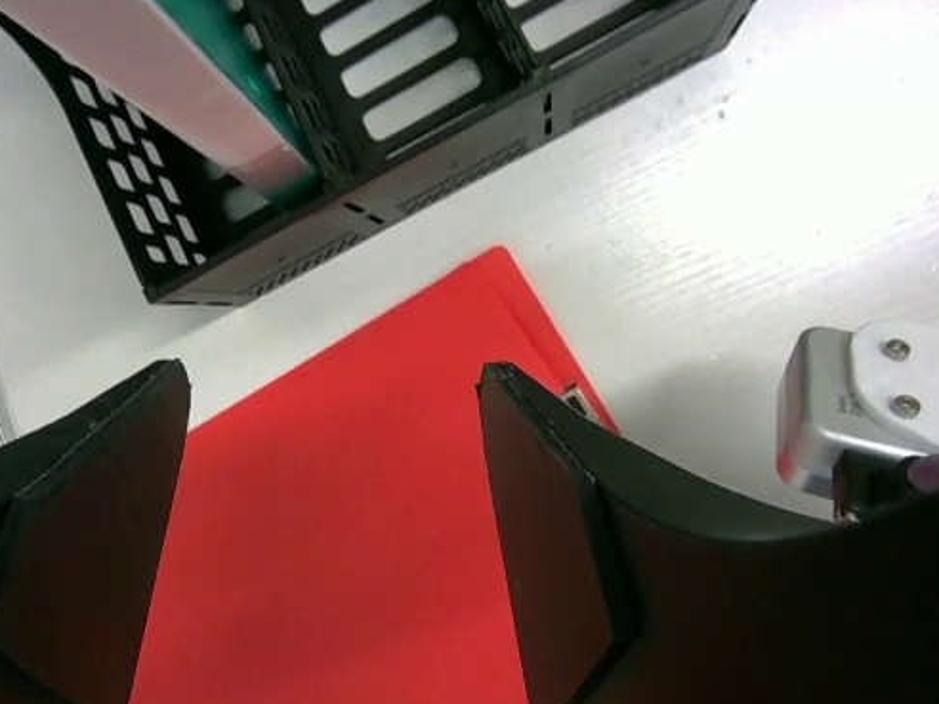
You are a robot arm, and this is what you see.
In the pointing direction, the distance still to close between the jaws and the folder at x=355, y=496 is 6.6 centimetres.
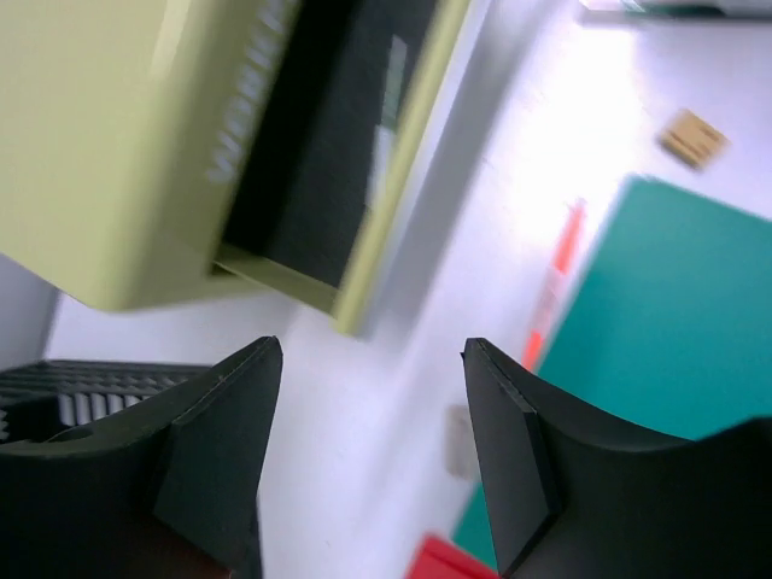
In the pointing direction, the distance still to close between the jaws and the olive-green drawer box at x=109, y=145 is 10.0 centimetres.
